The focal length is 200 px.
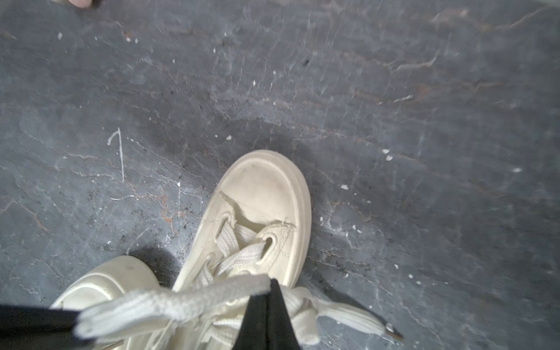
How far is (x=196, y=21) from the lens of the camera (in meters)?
0.263

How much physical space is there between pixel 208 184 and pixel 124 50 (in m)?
0.226

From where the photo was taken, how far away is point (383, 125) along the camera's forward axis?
0.203 meters

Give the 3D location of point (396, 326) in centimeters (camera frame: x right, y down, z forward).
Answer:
(11.3, 12.6, 17.4)

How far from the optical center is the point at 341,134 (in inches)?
8.22

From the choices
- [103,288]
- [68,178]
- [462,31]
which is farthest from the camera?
[68,178]

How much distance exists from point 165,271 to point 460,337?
0.922ft

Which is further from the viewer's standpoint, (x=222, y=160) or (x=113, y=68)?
(x=113, y=68)

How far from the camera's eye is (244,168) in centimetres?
17.2

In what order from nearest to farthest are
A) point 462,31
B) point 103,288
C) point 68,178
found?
point 103,288 < point 462,31 < point 68,178

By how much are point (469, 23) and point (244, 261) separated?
31.8cm

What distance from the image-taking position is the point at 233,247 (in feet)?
0.537

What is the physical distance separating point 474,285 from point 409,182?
0.095 m

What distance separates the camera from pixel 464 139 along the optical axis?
7.46 inches

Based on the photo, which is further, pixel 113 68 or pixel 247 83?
pixel 113 68

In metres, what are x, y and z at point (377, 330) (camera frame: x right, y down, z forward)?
(0.097, 0.129, 0.175)

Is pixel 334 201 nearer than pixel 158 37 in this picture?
Yes

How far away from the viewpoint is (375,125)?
205mm

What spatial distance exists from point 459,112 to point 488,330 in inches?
7.15

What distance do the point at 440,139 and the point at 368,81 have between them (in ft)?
0.294

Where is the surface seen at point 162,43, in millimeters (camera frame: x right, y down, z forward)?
(-146, -167, 267)

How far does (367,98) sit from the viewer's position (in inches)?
8.29

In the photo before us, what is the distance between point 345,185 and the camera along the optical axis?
7.87 inches
